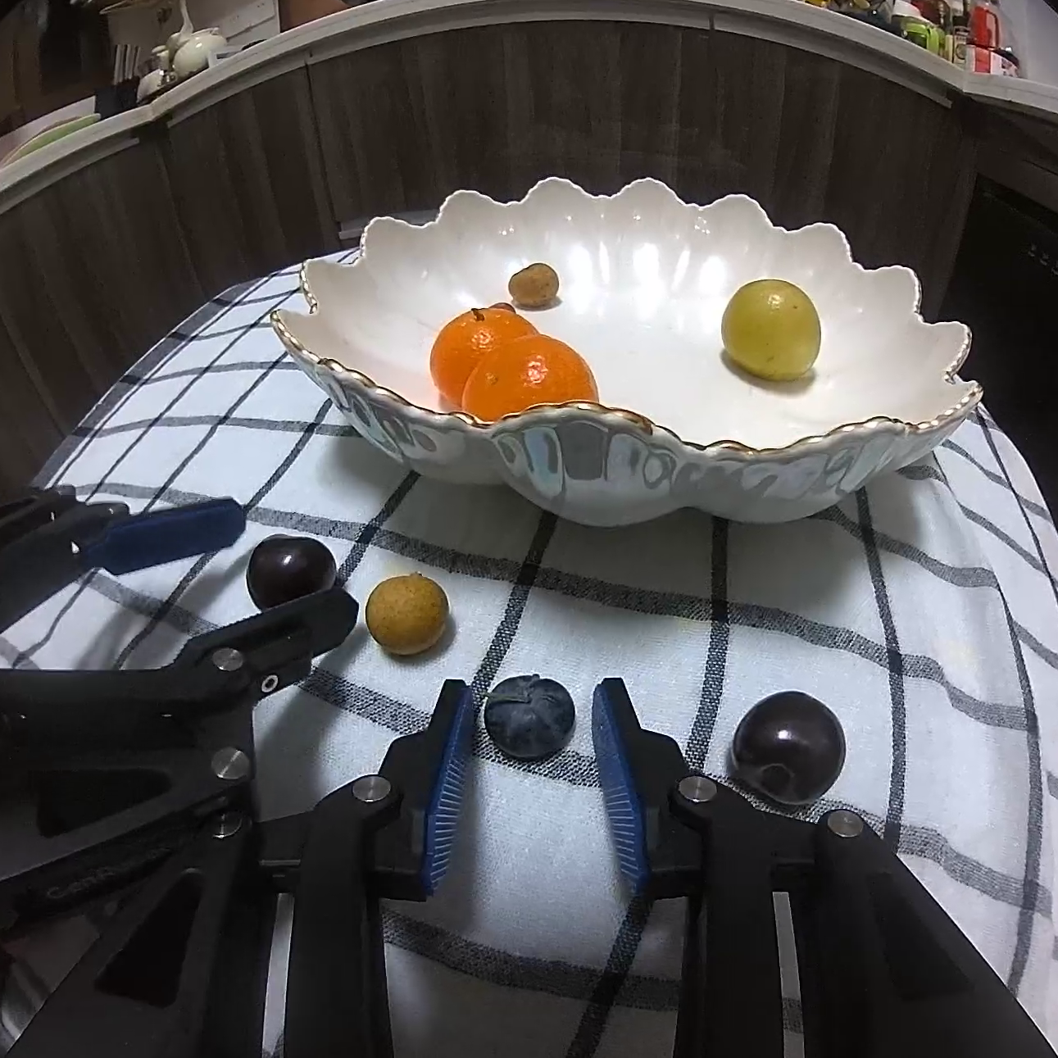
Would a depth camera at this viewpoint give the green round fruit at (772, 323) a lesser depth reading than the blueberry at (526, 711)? no
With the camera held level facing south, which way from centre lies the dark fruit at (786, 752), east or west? west
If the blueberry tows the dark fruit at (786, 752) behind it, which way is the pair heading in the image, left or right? left
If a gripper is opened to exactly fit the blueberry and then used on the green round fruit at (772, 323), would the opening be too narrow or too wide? too narrow
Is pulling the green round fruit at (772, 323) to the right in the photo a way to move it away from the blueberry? yes
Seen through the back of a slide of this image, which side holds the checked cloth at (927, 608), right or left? left
